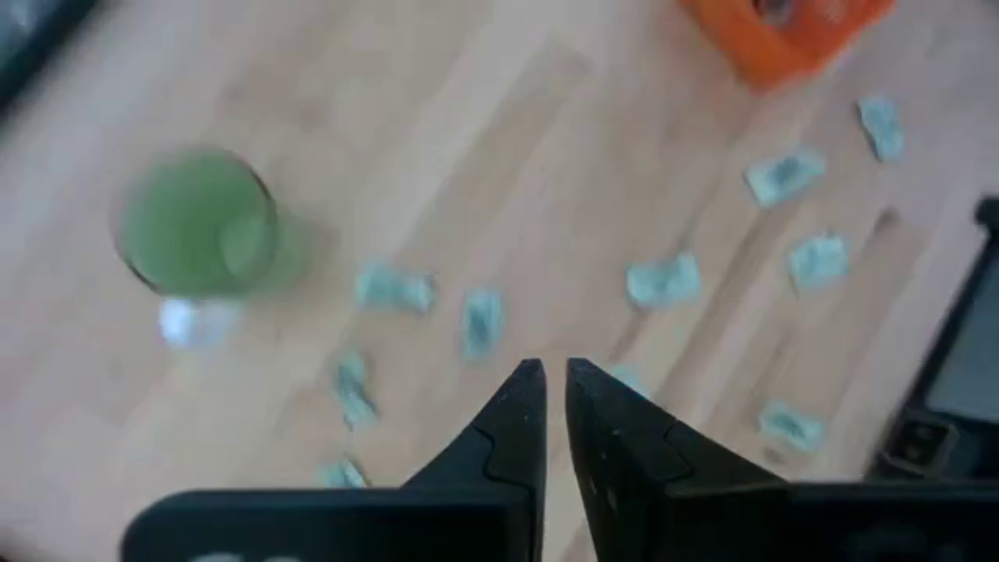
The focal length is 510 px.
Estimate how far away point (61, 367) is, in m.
0.371
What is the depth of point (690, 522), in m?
0.051
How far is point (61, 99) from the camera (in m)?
0.387
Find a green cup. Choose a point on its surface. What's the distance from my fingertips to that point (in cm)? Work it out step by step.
Where the fingertips would meet: pixel (550, 374), depth ≈ 11.0 cm
Green cup: pixel (203, 233), depth ≈ 30.4 cm
Ahead = object depth - fingertip depth = 30.4 - 11.0 = 19.4 cm
Right of the fingertips ≈ -19.2 cm
Down from the fingertips ≈ -5.1 cm
Total distance = sqrt(ahead^2 + right^2 + down^2) = sqrt(19.4^2 + (-19.2)^2 + (-5.1)^2) = 27.8 cm
